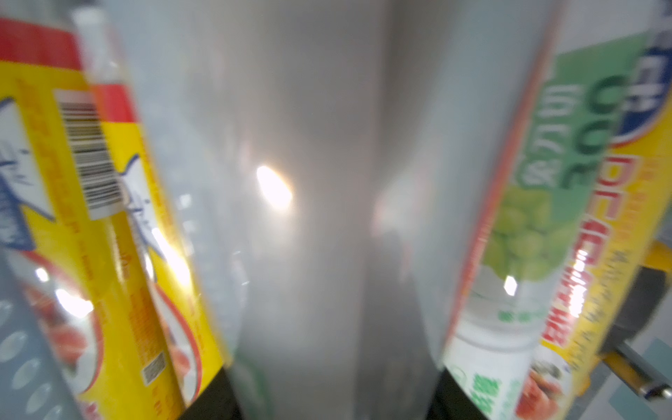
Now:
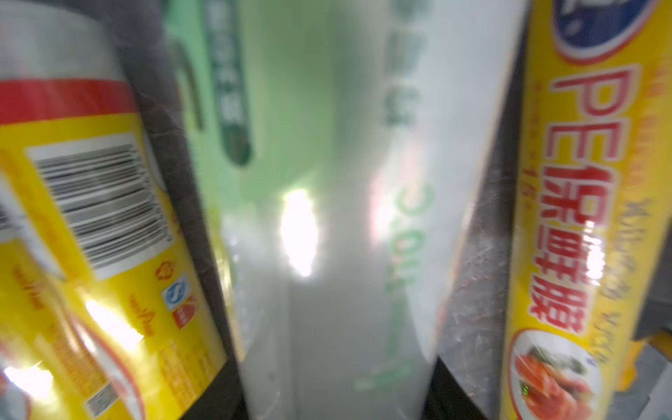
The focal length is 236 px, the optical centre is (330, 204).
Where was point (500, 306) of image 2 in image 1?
hidden
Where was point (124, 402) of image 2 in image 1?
[179, 374]
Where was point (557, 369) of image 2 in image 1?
[539, 373]
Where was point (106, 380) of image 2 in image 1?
[162, 350]
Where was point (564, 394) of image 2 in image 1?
[541, 394]
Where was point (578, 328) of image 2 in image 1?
[562, 341]
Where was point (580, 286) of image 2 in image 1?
[569, 309]
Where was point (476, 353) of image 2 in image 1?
hidden
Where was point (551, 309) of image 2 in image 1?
[544, 325]
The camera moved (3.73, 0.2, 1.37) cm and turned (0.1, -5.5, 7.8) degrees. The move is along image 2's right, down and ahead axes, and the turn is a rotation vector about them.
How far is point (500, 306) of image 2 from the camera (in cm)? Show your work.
In image 1: hidden, so can't triangulate
Depth by eye ~ 13.5 cm
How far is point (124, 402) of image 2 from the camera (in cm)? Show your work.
In image 1: (179, 374)
Lens distortion: small, but non-square pixels can throw off triangulation
Depth by eye ~ 9.7 cm
